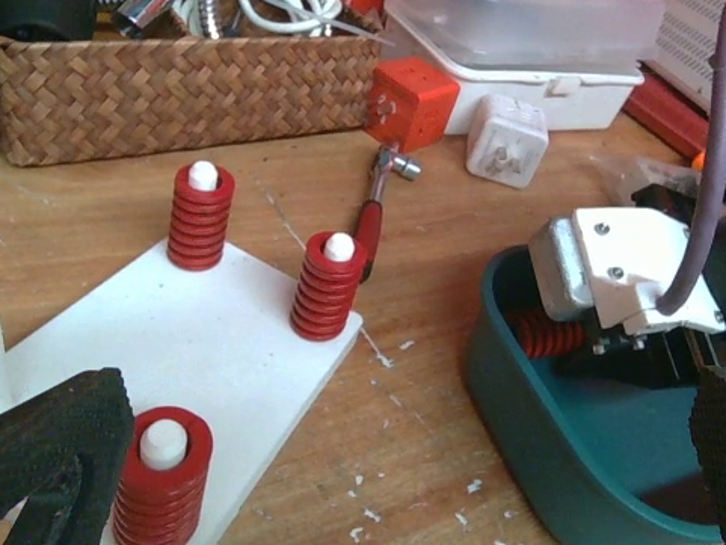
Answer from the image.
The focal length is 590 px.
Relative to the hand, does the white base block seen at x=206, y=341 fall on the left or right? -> Left, as far as I can tell.
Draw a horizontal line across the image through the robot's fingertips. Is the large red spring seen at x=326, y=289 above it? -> Yes.
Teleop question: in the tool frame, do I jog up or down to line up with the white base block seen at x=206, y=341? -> It's down in the gripper's frame.
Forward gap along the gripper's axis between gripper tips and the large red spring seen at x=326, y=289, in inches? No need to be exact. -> Looks like 6 inches.
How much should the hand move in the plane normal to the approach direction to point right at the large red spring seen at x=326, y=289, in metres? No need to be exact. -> Shift 0.04 metres to the left and 0.09 metres down.
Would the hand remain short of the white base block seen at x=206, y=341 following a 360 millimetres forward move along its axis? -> No.
